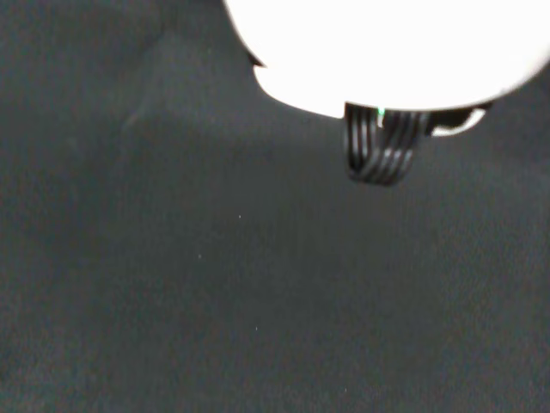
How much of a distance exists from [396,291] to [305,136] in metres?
0.092

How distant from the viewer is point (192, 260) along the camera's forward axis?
26.0 centimetres

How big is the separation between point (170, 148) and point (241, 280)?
80 millimetres

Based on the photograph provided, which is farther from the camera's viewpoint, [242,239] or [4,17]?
[4,17]

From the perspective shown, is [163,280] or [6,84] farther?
[6,84]

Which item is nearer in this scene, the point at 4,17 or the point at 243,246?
the point at 243,246

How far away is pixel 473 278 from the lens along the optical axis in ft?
0.837

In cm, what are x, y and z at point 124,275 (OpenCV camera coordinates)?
(-7.5, 3.4, 25.8)

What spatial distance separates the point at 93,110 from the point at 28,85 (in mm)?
39

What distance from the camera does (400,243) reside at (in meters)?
0.261

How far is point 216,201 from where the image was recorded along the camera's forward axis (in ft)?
0.880

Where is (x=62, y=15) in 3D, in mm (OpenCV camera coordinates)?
(-121, -108, 300)

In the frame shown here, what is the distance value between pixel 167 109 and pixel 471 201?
166 millimetres

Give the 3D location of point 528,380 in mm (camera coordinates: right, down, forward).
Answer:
(114, 79, 240)

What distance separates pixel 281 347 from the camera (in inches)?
9.73

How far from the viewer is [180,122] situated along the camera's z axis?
281 mm

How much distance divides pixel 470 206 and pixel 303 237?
85 mm

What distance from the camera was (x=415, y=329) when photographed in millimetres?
249

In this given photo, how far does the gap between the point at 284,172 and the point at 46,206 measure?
12.2 cm

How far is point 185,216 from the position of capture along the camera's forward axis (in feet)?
0.874

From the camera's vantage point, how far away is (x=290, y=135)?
10.93 inches
